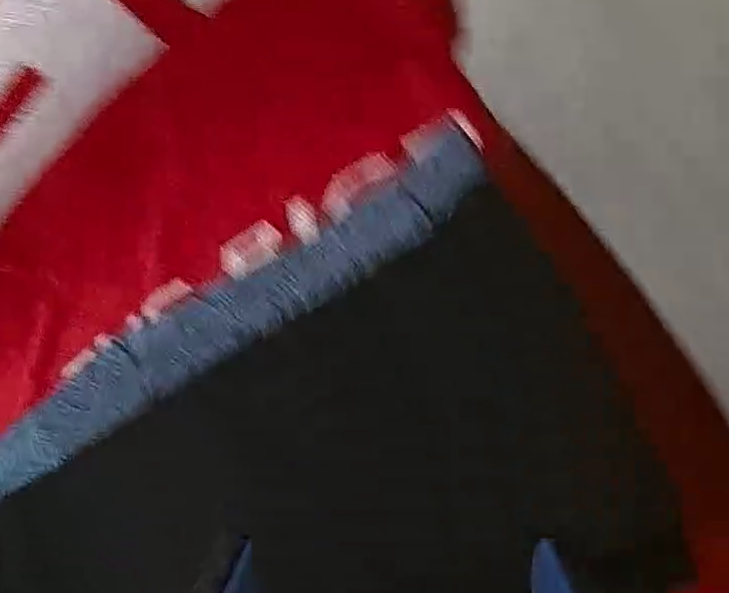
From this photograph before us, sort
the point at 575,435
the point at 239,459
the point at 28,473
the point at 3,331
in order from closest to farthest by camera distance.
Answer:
the point at 575,435 < the point at 239,459 < the point at 28,473 < the point at 3,331

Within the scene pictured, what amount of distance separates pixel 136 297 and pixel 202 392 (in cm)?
7.1

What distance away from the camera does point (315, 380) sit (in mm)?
192

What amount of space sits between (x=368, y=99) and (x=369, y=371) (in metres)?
0.108

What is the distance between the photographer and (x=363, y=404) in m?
0.182

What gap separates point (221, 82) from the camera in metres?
0.233

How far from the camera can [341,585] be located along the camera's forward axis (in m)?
0.168

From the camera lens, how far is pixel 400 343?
7.24 inches

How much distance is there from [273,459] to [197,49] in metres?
0.156

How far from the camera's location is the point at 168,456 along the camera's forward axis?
21.1 centimetres

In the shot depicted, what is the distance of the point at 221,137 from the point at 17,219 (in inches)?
4.18

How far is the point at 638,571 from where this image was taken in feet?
0.445

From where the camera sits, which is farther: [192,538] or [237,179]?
[237,179]

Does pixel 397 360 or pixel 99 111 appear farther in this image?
pixel 99 111

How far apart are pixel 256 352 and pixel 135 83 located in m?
0.120

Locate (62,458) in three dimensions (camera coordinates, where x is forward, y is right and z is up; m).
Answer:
(0.237, -0.132, -0.065)

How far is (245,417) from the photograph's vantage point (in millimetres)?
200

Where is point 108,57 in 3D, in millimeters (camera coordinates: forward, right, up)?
(212, -99, 95)

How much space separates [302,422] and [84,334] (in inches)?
5.44

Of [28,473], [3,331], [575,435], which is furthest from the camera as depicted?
[3,331]

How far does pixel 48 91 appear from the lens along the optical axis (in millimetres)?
213

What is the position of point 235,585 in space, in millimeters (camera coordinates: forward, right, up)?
(93, -22, -47)

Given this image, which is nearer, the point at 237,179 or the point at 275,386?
the point at 275,386
